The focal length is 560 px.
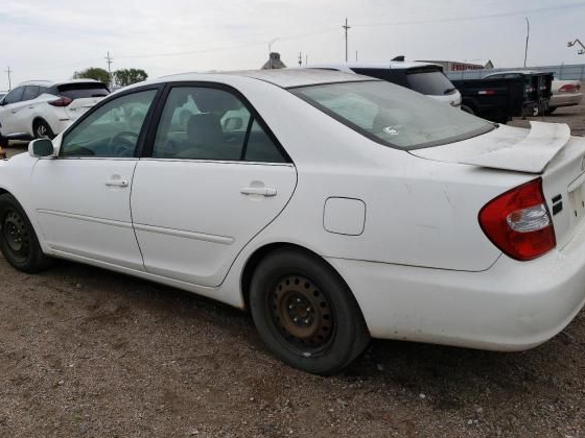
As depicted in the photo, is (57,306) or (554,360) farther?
(57,306)

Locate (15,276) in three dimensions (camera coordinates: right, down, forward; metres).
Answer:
(-2.29, 0.48, 4.62)

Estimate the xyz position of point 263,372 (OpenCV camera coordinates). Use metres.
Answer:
(-0.15, 0.82, 2.98)

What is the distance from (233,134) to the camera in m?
3.08

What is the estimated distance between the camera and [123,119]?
3714mm

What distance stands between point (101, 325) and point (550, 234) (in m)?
2.74

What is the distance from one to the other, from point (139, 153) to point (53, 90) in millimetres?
10107

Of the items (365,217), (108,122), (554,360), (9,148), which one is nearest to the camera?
(365,217)

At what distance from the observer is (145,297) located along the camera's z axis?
4.06 metres

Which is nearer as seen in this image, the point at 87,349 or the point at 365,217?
the point at 365,217

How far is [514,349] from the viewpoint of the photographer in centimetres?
232

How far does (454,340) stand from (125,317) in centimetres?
227

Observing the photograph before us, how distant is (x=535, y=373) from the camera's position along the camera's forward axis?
2.83 meters

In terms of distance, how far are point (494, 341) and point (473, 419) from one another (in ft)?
1.45

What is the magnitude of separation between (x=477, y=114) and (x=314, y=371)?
39.3 feet

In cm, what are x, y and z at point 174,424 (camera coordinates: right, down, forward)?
(-55, 96, 258)

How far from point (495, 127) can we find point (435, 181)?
130 cm

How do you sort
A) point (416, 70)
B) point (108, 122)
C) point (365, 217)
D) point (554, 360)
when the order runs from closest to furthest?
point (365, 217) → point (554, 360) → point (108, 122) → point (416, 70)

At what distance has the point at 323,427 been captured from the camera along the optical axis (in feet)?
8.27

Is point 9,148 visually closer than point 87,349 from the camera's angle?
No

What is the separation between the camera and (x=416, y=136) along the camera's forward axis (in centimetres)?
281

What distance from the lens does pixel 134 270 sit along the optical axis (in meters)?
3.64

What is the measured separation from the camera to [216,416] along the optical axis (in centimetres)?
263
